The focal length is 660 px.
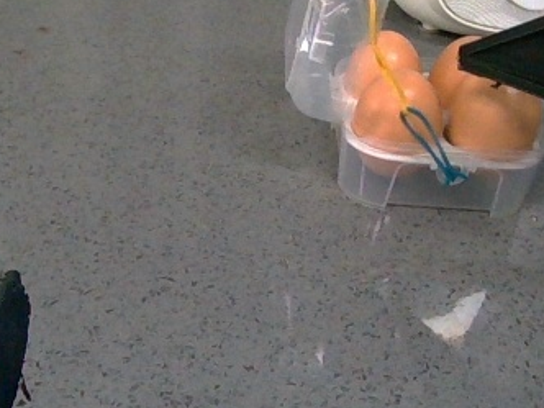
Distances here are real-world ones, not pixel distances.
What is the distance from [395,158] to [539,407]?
121 mm

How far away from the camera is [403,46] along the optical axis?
34.5 cm

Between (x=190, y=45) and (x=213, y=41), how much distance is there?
0.02m

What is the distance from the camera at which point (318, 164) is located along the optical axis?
14.09 inches

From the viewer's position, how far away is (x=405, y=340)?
0.858ft

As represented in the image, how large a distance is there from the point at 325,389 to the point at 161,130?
0.636 ft

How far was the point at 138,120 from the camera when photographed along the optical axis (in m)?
0.38

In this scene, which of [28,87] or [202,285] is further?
[28,87]

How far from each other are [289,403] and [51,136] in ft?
0.69

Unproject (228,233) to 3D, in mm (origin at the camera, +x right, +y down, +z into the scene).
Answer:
(-20, 13, 304)

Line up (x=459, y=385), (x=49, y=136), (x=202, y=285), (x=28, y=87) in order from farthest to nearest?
(x=28, y=87) → (x=49, y=136) → (x=202, y=285) → (x=459, y=385)

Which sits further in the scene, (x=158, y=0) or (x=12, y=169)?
(x=158, y=0)

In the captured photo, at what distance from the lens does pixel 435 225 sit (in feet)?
1.06

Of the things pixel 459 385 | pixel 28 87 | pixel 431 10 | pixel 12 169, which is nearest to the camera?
pixel 459 385

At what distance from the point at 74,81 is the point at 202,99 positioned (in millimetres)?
87

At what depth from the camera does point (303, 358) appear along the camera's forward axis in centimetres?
24.9

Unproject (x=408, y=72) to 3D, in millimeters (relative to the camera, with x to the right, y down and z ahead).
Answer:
(66, -63, 316)

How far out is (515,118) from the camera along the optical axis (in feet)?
1.02

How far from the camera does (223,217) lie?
0.31 meters

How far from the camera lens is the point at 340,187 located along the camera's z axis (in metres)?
0.34

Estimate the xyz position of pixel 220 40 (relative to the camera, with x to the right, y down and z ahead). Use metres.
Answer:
(-0.040, -0.125, 0.492)

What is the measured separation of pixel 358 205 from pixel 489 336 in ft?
0.30

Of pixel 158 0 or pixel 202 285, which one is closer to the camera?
pixel 202 285
